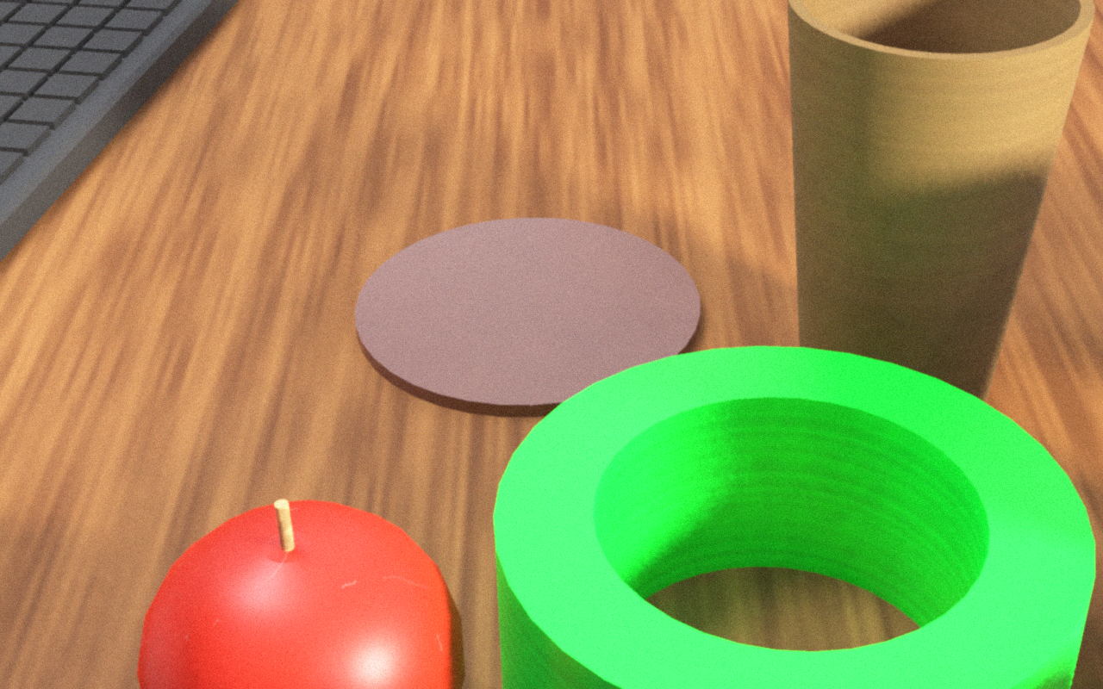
Query: Can you tell if the cup near (924,170) is closer to the camera than the coaster near (522,313)? Reply YES or NO.
Result: YES
Query: I need to know which is nearer the camera, the point at (596,375) or the point at (1081,664).
Result: the point at (1081,664)
Query: Out of the point at (711,658) and the point at (663,430), which one is the farther away?
Result: the point at (663,430)
Query: How far away from the viewer does the point at (168,288) sit?
Result: 48 centimetres
Query: Is the point at (1042,215) more distant from the camera than 20 centimetres? Reply YES or NO.
Result: YES
Query: From the camera, how far is the point at (360,294)?
Result: 47 centimetres
